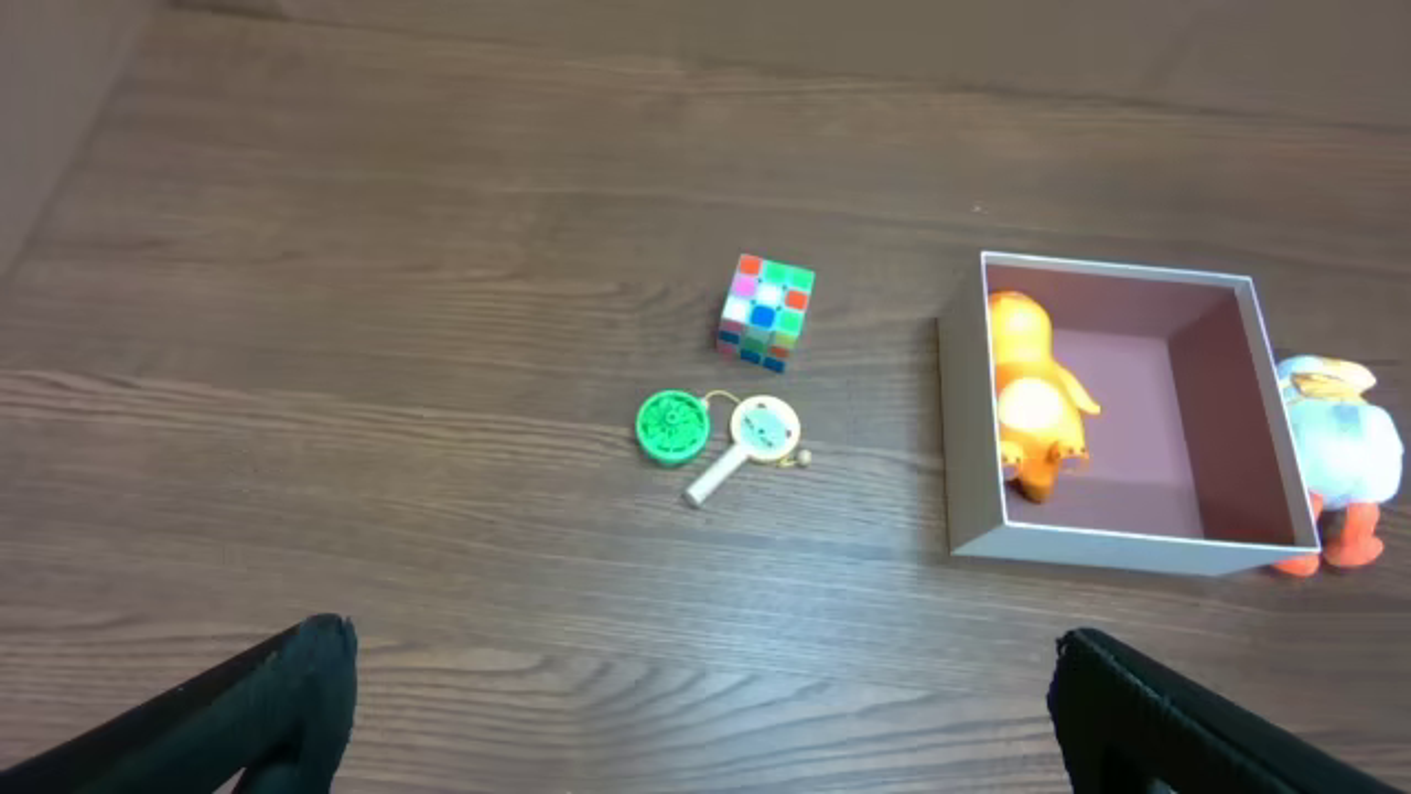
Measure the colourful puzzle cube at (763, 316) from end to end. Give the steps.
Actual size ~ 7.6 cm
Edge pixels: (751, 362), (778, 262)
Apparent size = sqrt((778 - 751)**2 + (362 - 262)**2) = 104 px
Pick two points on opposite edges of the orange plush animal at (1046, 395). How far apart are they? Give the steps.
Actual size ~ 12.4 cm
Edge pixels: (1039, 304), (1053, 478)
Apparent size = sqrt((1053 - 1039)**2 + (478 - 304)**2) = 175 px
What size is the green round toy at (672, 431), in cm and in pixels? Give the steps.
Actual size ~ 5.2 cm
Edge pixels: (672, 391), (672, 464)
Apparent size = 464 - 391 = 73 px
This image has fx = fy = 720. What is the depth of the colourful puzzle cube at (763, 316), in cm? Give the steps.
Depth = focal length * actual size / apparent size = 720 * 7.6 / 104 = 52.6 cm
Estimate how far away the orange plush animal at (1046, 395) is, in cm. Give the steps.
Depth = focal length * actual size / apparent size = 720 * 12.4 / 175 = 51.0 cm
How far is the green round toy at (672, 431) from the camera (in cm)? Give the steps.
Depth = focal length * actual size / apparent size = 720 * 5.2 / 73 = 51.3 cm
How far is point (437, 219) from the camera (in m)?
0.588
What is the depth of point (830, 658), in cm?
46.9
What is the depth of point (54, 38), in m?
0.571
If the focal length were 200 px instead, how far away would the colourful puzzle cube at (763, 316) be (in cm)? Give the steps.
Depth = focal length * actual size / apparent size = 200 * 7.6 / 104 = 14.6 cm
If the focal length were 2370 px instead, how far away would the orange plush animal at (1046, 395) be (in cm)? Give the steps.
Depth = focal length * actual size / apparent size = 2370 * 12.4 / 175 = 167.9 cm
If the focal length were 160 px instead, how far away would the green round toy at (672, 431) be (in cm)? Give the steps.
Depth = focal length * actual size / apparent size = 160 * 5.2 / 73 = 11.4 cm
